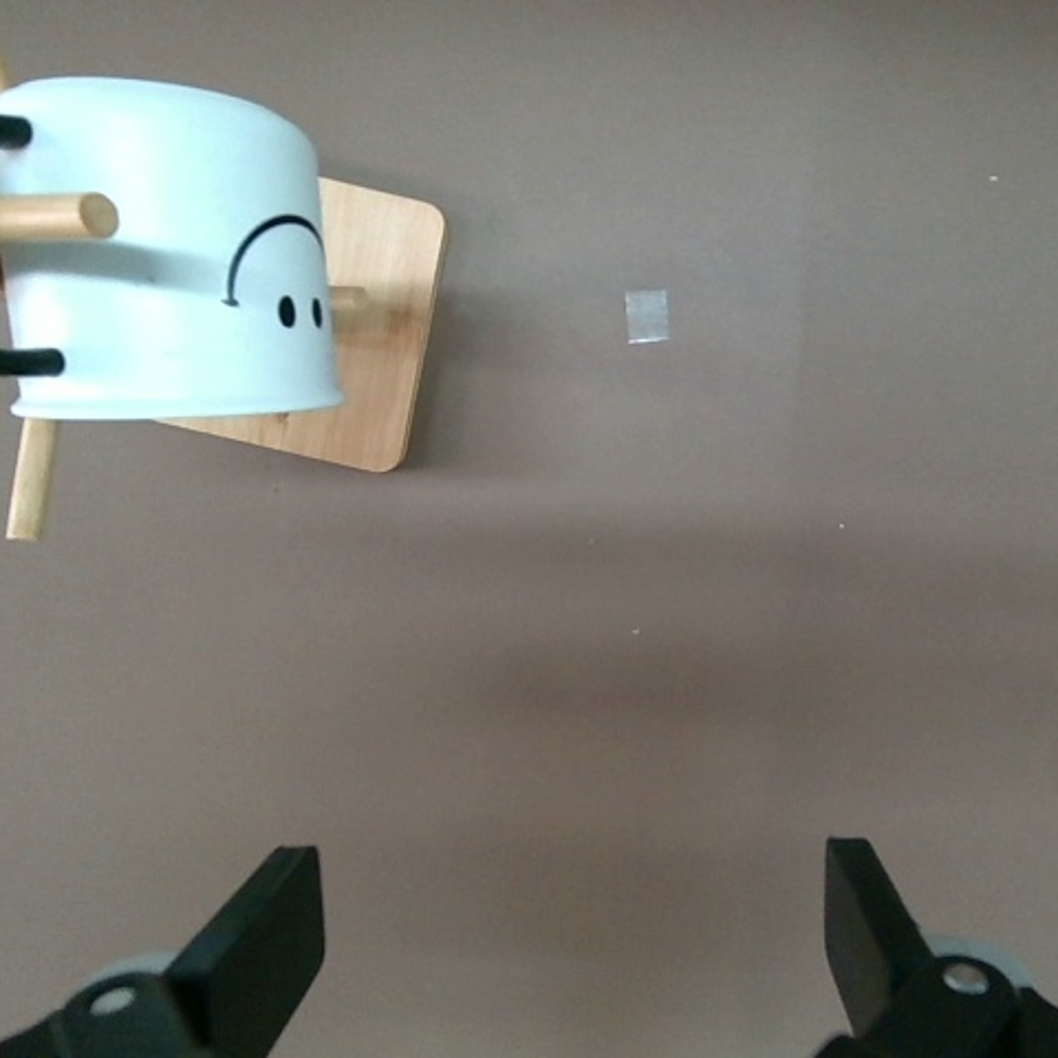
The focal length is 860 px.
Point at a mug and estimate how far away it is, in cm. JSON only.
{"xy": [192, 314], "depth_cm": 23.2}
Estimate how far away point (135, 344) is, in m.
0.230
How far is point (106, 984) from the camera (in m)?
0.106
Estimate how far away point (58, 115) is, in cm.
21.7
